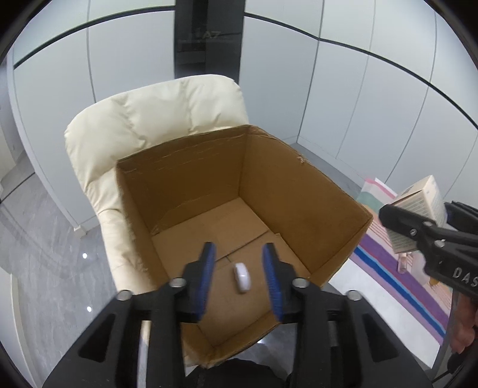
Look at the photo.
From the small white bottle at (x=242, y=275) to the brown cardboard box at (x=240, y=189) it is 231 mm.
